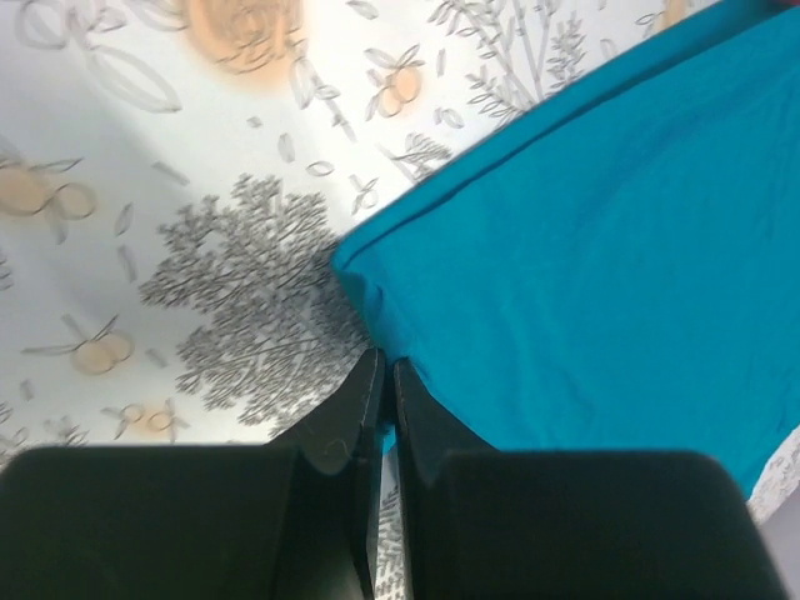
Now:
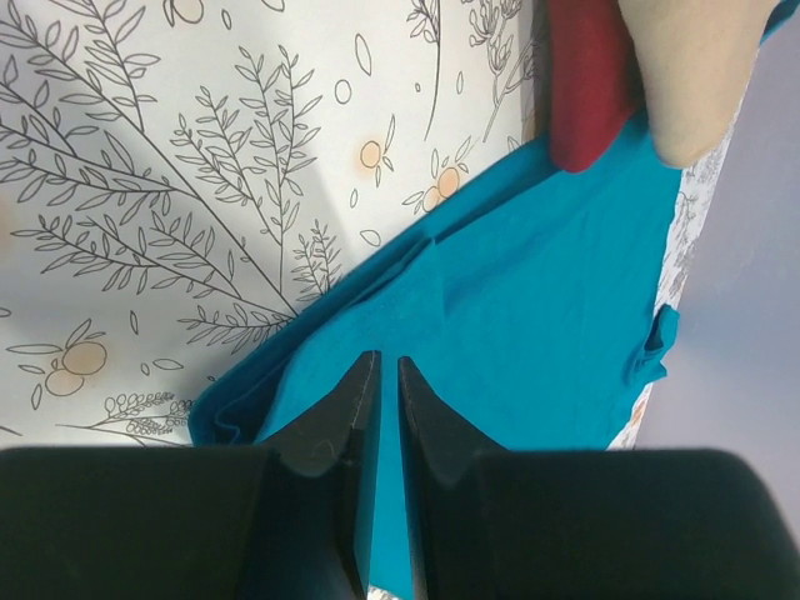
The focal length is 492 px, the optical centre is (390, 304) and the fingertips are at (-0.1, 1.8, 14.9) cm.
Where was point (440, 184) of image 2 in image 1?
[669, 10]
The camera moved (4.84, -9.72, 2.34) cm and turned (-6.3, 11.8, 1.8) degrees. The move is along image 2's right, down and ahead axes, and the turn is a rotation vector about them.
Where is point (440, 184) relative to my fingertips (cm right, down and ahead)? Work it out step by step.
In image 1: (669, 10)
Lens distortion: small
Without the rotation = (669, 10) rotated by (6.3, -11.8, -1.8) degrees = (553, -45)
Shift in y = -45 − 184 = -229 px
Pixels from centre = -45 − 304 = -349 px
Depth = (focal length × move down − pixels from centre × move ahead) / shift = (492 × (-9.72) − (-349) × 2.34) / (-229) = (-4782.24 − (-816.66)) / (-229) = -3965.58 / (-229) = 17.3 cm
Right of the camera = (x − centre x) × depth / focal length = (440 − 390) × 17.3 / 492 = 1.8 cm
Down from the camera = (y − centre y) × depth / focal length = (184 − 304) × 17.3 / 492 = -4.2 cm
From the fingertips = (right, down, depth) − fingertips = (1.8, -4.2, 17.3) − (-0.1, 1.8, 14.9) = (1.9, -6.0, 2.4) cm
Between the fingers? no
